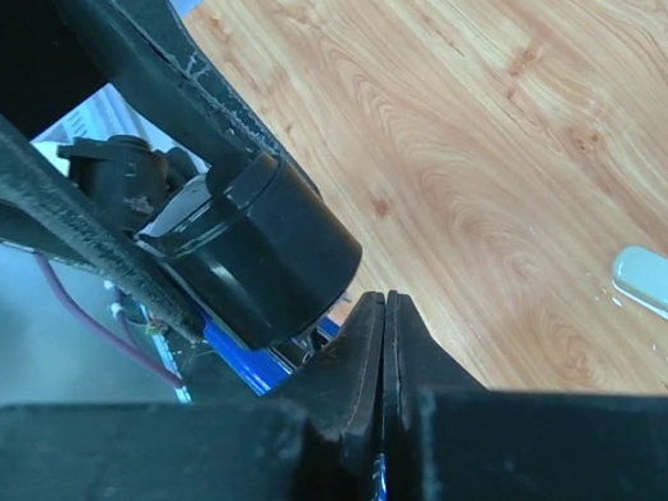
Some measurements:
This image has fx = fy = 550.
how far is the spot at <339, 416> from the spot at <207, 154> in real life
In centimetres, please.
7.4 centimetres
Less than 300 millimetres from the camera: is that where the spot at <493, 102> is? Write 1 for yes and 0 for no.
0
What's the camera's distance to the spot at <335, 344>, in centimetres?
10.5 centimetres
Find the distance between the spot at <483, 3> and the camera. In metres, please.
0.471 metres
